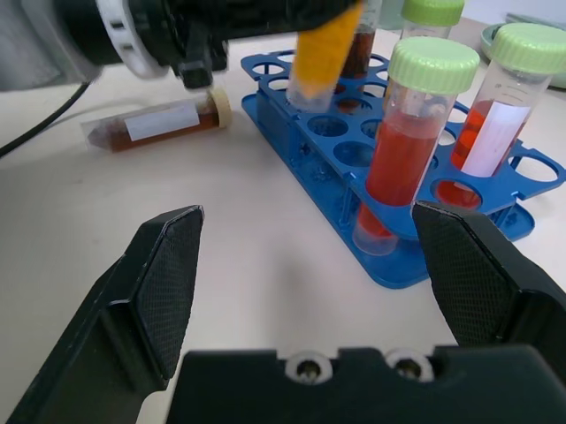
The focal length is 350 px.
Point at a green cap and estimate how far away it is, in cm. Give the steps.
Location: (431, 65)
Edge pixels: (392, 57), (474, 73)
Apparent span = √((474 − 392)² + (73 − 57)²) = 84 px
Physical span ≈ 3.2 cm
Distance from the camera = focal length × physical span / apparent span = 350 × 3.2 / 84 = 13.3 cm
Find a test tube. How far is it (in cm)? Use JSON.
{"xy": [527, 50], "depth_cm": 15.4}
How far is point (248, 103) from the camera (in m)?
0.337
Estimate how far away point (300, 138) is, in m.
0.253
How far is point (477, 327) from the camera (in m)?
0.072
